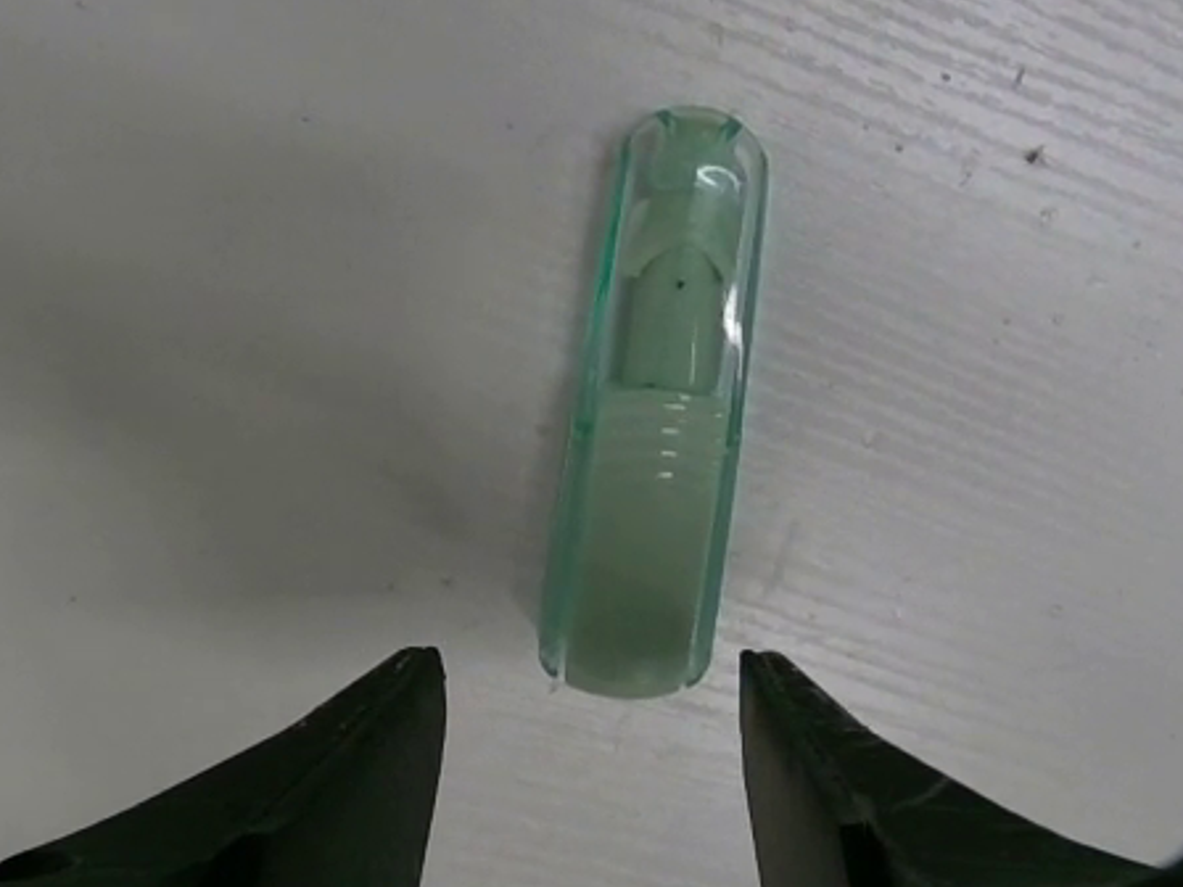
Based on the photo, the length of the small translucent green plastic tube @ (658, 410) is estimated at 8.4 centimetres.
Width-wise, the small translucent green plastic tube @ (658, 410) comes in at 2.3 centimetres.
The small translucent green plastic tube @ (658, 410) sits 14.5 centimetres from the camera.
